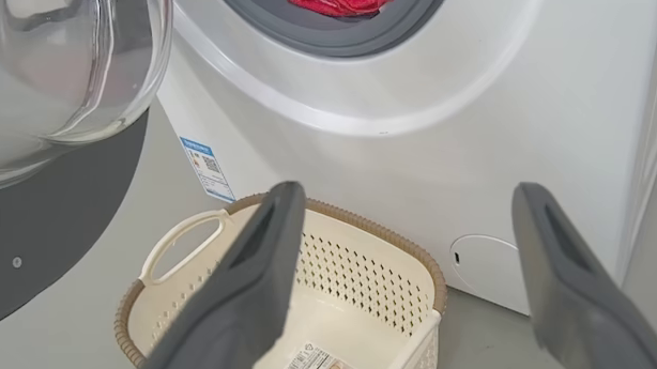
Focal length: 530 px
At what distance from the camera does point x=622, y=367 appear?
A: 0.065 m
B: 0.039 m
A
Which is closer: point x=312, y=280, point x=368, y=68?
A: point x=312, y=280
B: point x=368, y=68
B
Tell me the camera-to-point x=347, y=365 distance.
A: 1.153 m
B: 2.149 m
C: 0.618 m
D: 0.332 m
C
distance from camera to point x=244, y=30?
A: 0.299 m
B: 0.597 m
B
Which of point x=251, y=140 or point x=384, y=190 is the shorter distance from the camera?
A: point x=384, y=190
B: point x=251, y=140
A
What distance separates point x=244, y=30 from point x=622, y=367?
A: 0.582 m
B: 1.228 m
A
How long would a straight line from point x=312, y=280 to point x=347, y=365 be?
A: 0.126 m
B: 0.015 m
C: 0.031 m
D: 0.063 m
A
